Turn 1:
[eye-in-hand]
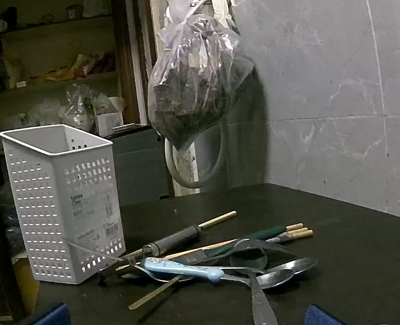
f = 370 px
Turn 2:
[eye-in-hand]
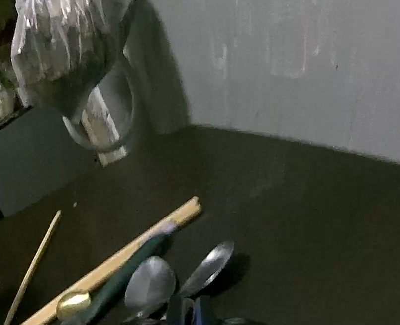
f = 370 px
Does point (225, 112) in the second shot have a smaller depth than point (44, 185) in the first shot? No
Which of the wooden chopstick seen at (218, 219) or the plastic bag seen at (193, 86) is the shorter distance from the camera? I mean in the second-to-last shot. The wooden chopstick
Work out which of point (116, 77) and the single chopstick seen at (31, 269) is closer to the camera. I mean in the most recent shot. The single chopstick seen at (31, 269)
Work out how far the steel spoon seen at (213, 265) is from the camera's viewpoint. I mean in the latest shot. 23.1 cm
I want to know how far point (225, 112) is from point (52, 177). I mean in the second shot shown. 83.5 cm
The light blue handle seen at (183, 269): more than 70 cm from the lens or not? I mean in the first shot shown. No
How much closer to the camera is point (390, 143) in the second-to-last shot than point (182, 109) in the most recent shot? 22.1 cm
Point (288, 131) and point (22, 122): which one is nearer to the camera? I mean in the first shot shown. Point (288, 131)
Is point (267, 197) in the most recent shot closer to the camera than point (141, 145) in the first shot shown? Yes
